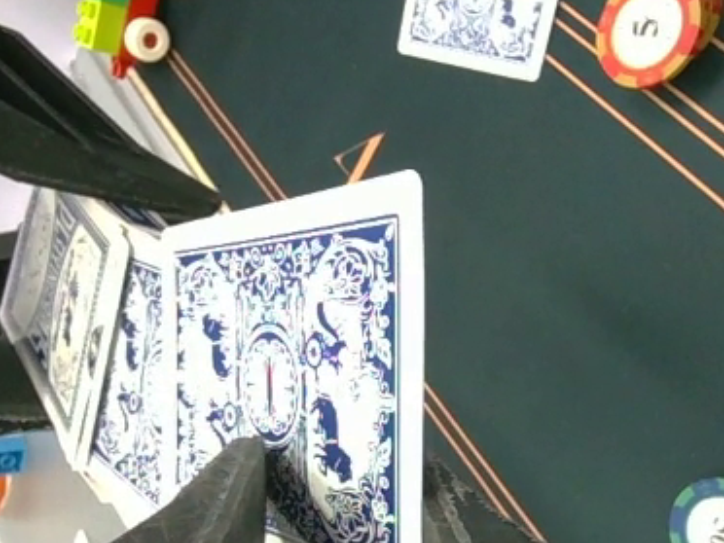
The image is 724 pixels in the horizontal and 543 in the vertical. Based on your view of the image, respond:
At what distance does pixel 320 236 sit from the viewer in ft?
0.463

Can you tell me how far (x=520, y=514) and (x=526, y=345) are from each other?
0.074m

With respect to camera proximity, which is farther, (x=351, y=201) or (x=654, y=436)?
(x=654, y=436)

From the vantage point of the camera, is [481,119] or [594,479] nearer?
[594,479]

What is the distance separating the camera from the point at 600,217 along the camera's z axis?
336 mm

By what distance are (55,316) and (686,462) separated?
0.224m

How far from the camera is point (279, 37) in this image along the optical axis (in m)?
0.495

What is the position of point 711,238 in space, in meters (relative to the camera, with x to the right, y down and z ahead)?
(0.123, -0.011, 0.302)

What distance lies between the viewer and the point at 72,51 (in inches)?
27.13

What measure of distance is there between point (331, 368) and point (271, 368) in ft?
0.057

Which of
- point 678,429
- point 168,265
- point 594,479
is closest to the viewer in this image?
point 168,265

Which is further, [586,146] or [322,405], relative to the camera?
[586,146]

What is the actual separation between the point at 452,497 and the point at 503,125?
0.928 feet

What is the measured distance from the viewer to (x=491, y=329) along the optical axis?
1.228 feet

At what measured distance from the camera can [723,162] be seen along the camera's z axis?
0.300m

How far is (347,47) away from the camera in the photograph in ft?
1.481

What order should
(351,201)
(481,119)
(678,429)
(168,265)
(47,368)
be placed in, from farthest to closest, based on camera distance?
1. (481,119)
2. (678,429)
3. (47,368)
4. (168,265)
5. (351,201)

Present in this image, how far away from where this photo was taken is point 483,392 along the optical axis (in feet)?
1.238

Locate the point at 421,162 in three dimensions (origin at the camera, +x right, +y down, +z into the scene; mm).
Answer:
(28, -51, 409)

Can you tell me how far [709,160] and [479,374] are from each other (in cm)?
13.3

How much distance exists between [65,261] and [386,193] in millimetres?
131

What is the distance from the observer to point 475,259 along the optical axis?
382mm

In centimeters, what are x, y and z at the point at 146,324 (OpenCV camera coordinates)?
(-4.8, 1.2, 18.8)
